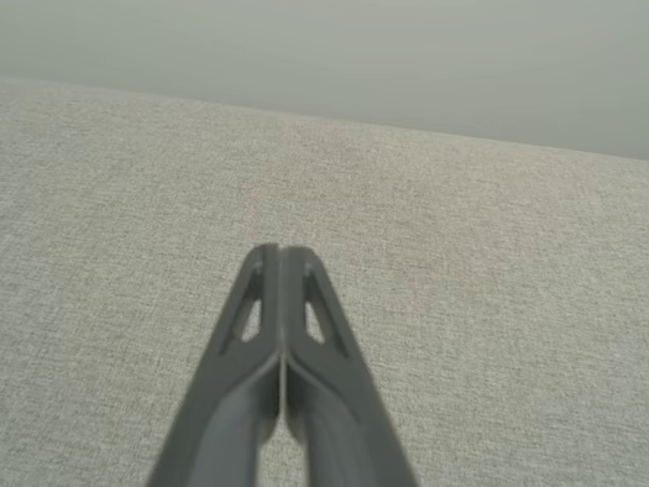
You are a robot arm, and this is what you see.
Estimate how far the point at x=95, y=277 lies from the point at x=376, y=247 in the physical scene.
Around 0.146 metres.

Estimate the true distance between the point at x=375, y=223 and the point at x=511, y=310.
Around 0.086 metres.

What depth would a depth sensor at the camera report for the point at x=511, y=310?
Around 0.311 metres.

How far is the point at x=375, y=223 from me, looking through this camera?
Around 0.349 metres.

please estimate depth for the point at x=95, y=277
Around 0.284 metres.

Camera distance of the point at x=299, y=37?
Around 0.624 metres.

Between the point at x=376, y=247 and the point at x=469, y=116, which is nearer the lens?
The point at x=376, y=247.

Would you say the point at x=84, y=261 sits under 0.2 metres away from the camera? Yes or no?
No.

